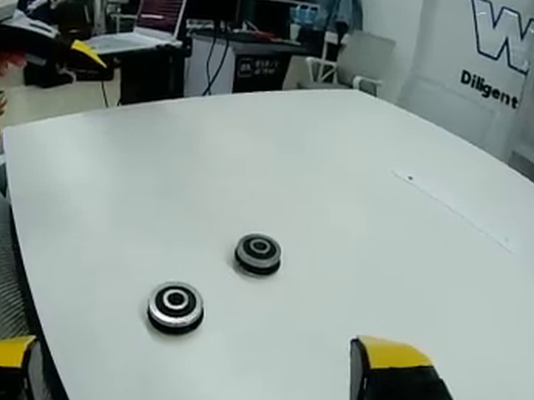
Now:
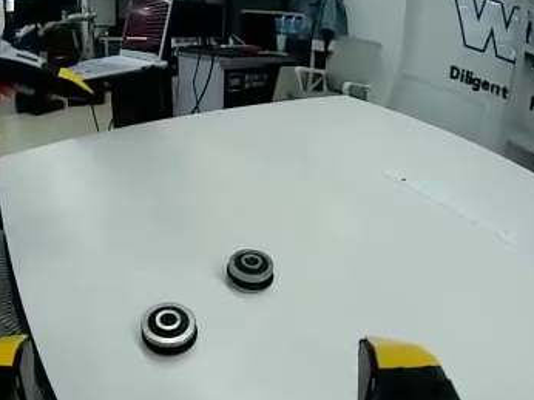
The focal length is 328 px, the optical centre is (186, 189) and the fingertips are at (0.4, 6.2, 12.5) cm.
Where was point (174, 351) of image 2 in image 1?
[179, 331]
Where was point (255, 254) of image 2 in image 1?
[263, 239]
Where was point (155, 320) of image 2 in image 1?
[162, 299]
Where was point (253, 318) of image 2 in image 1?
[259, 304]
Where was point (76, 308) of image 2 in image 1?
[81, 283]
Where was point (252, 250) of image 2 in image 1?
[260, 235]
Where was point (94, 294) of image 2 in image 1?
[101, 270]
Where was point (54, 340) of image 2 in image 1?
[58, 315]
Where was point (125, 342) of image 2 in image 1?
[131, 319]
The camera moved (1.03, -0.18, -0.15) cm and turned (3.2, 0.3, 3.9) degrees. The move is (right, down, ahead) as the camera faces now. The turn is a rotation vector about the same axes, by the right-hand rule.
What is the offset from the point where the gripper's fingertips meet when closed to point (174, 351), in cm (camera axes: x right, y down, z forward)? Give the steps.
Same point in image 1: (179, 331)
Lens distortion: too large to triangulate
Estimated depth ≈ 22.0 cm
Right of the camera ≈ -0.9 cm
Down from the camera ≈ 11.9 cm
Offset = (right, down, depth) − fingertips = (-0.9, 11.9, 22.0) − (0.4, 6.2, 12.5) = (-1.3, 5.7, 9.5) cm
Is that point where the fingertips would close? no
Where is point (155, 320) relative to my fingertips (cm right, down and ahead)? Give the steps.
Same point in image 1: (162, 299)
Lens distortion: too large to triangulate
Estimated depth ≈ 23.2 cm
Right of the camera ≈ -2.3 cm
Down from the camera ≈ 9.9 cm
Offset = (right, down, depth) − fingertips = (-2.3, 9.9, 23.2) − (0.4, 6.2, 12.5) = (-2.7, 3.7, 10.7) cm
Is that point where the fingertips would close? no
